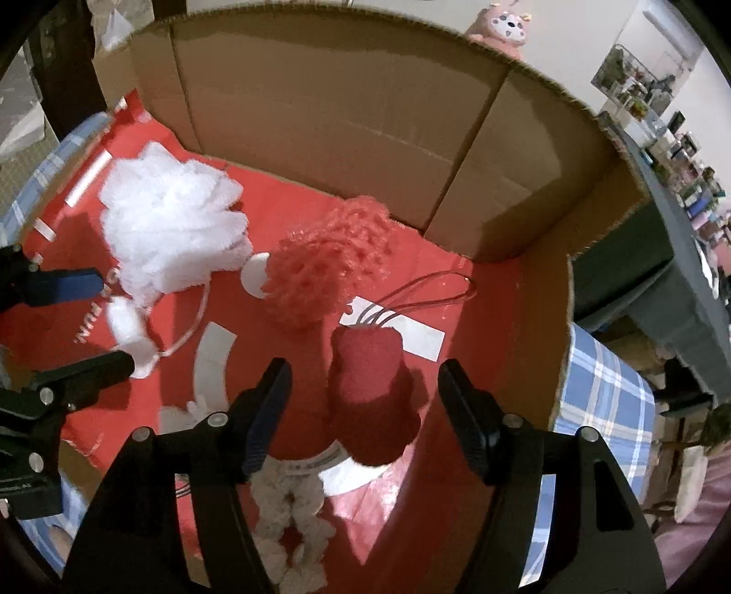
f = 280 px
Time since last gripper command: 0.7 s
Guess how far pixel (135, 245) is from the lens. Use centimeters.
Around 10.4 cm
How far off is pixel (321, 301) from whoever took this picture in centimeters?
Around 13.6 cm
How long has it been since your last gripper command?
0.7 s
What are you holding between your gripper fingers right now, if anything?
nothing
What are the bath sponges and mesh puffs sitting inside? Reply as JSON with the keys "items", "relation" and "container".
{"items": "bath sponges and mesh puffs", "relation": "in", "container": "cardboard box"}
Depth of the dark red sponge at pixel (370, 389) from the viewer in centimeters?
Around 12.9 cm
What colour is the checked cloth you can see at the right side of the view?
blue and white
